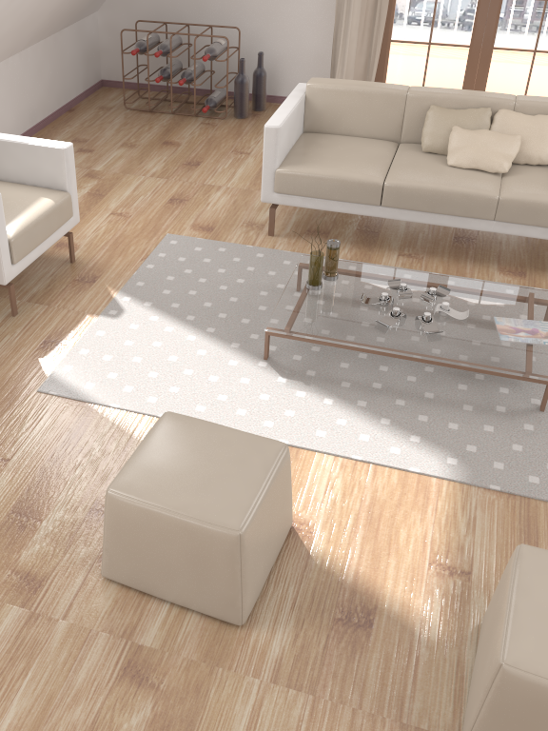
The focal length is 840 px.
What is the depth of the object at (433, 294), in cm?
381.2
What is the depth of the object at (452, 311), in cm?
368.2
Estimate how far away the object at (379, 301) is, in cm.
377.5
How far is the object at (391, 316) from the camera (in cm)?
364.4
